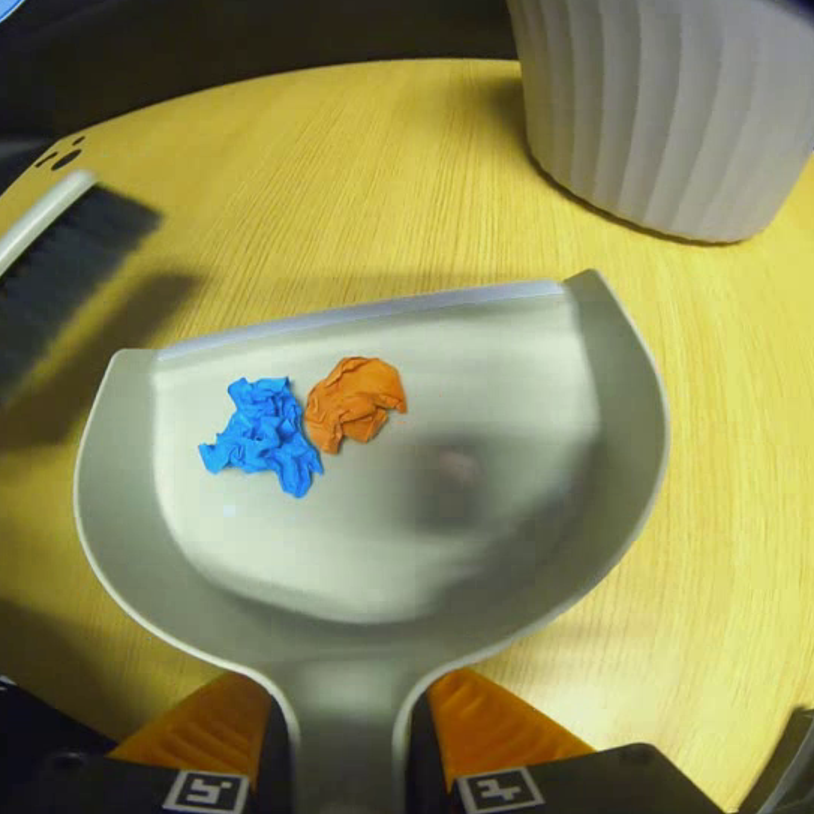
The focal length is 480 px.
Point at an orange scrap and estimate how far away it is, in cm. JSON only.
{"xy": [357, 402], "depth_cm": 17.9}
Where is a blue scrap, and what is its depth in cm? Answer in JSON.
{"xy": [261, 436], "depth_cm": 18.5}
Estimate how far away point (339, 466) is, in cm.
17.9
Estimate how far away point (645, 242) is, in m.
0.21
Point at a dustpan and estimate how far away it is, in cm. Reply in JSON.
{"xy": [374, 553], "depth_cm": 16.2}
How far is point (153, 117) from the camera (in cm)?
43.6
